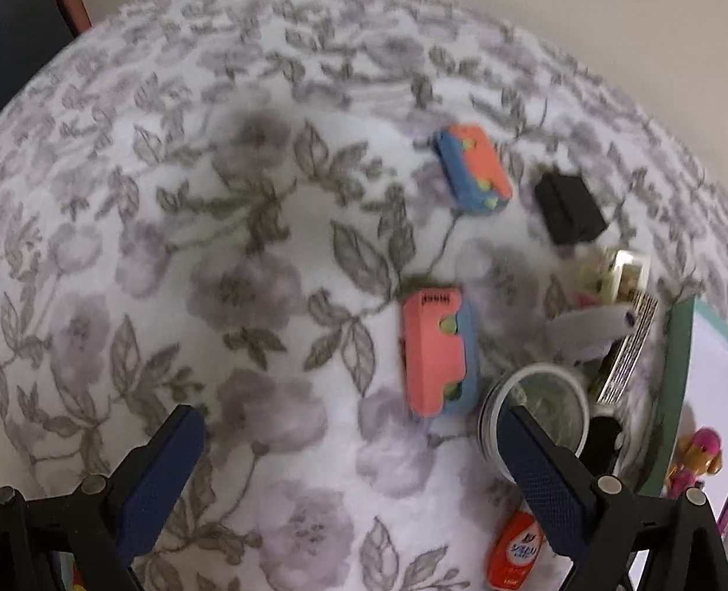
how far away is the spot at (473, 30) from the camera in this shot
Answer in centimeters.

33.1cm

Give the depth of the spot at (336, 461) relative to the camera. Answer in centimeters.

18.7cm

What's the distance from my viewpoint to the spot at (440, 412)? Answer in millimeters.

183mm

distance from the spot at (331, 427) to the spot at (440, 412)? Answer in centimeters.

6.1cm

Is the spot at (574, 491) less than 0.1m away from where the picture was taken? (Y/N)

Y

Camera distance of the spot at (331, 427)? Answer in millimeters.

193mm

